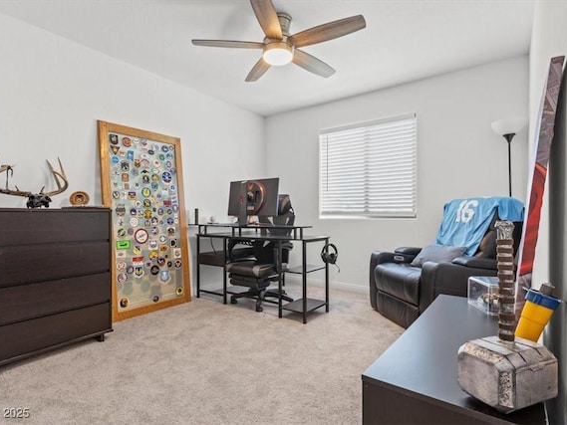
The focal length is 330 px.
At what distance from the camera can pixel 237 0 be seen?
7.85 feet

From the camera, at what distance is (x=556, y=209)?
1042 millimetres

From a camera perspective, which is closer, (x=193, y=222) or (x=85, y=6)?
(x=85, y=6)

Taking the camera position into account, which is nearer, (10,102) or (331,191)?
(10,102)

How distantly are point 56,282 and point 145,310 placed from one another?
1128 millimetres

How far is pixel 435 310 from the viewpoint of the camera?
1458 mm

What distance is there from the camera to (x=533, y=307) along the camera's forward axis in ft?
2.64

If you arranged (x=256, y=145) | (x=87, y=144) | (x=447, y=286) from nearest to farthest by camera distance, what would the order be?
(x=447, y=286)
(x=87, y=144)
(x=256, y=145)

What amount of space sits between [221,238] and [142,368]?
203 cm

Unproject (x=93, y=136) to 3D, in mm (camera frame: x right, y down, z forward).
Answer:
(-1818, -725, 3212)

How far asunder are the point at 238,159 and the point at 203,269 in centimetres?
162

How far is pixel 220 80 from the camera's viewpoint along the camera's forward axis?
3.84 meters

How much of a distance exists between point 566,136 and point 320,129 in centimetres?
386

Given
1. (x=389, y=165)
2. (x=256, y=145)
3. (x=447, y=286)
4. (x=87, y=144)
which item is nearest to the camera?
(x=447, y=286)

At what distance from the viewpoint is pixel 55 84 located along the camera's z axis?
9.69 ft

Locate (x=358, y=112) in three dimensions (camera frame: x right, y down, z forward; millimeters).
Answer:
(967, -1284, 4229)

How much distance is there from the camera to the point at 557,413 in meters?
0.96

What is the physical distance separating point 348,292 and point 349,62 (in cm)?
269

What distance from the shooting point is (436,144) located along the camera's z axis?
364 centimetres

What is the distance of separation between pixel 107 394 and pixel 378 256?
2485 millimetres

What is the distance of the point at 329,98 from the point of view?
170 inches

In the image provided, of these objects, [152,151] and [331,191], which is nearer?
[152,151]

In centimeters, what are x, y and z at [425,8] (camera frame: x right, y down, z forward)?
(106, -153, 245)
